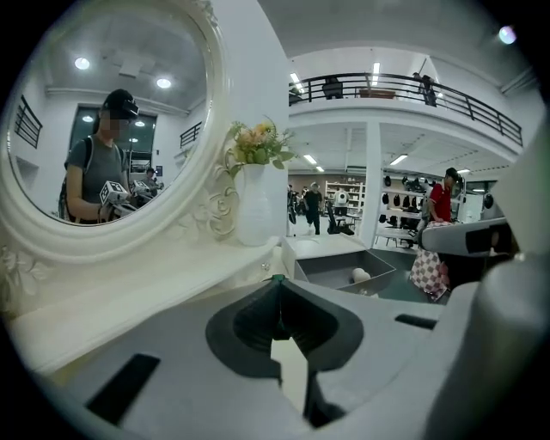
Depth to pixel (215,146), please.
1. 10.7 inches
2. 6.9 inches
1
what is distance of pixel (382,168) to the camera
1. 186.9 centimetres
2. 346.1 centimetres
1
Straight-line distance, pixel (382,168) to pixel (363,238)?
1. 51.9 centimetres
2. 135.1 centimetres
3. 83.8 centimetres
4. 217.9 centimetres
2
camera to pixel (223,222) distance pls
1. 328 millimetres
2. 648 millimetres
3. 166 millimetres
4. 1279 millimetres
1
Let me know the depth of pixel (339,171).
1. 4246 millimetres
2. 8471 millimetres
1
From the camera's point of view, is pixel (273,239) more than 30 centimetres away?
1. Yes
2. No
1
